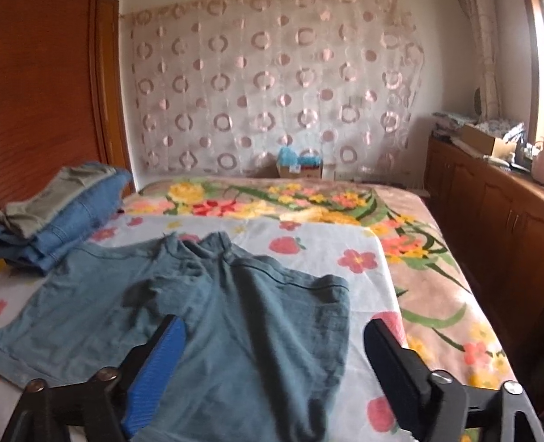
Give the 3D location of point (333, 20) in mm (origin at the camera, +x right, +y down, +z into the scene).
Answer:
(435, -1465, 1573)

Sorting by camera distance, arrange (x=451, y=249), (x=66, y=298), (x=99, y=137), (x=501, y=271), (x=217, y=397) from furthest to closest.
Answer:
1. (x=451, y=249)
2. (x=99, y=137)
3. (x=501, y=271)
4. (x=66, y=298)
5. (x=217, y=397)

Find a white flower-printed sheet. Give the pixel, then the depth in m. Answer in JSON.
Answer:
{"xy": [326, 258], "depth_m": 0.371}

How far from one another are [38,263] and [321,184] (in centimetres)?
129.9

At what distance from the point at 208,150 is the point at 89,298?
6.512 ft

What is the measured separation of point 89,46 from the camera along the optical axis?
92.9 cm

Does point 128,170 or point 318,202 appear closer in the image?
point 318,202

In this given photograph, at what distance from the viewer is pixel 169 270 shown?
34.1cm

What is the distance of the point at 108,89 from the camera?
5.792 ft

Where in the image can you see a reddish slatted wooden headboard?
(35, 83)

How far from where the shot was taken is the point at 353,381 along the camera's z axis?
0.652 ft

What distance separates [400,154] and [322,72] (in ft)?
2.799

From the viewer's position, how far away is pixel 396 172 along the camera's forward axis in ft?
6.512

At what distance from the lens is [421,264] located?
0.772 metres

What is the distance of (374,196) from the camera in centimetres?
129.0

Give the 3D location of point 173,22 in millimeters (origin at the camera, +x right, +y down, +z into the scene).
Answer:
(-771, -1600, 1663)

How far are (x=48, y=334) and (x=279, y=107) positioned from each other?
200.6cm

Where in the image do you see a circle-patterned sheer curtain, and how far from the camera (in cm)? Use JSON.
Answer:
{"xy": [272, 83], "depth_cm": 186.3}

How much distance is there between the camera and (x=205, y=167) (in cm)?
220.6

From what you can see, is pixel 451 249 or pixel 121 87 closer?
pixel 451 249
